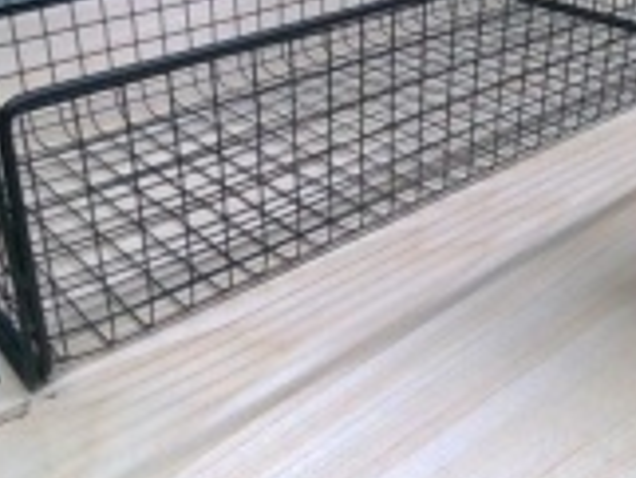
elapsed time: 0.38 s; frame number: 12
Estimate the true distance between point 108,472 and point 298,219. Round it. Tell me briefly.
Close to 12 cm.

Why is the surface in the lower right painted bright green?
It isn't green; the surface there is a pale, whitish-beige colour with faint lines like wood grain.

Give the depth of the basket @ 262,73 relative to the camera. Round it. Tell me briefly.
Estimated at 42 cm.

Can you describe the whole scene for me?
A dark wire mesh basket or rack sits on a pale, light-coloured surface that looks like wood. The picture is somewhat blurry, and the pale surface fills the lower right with a soft greyish band running diagonally across it.

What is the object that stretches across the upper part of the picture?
It is a dark wire mesh basket or rack with a thicker rounded frame.

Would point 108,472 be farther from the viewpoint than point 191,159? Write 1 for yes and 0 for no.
0

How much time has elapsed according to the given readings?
The elapsed time is 0.38 s.

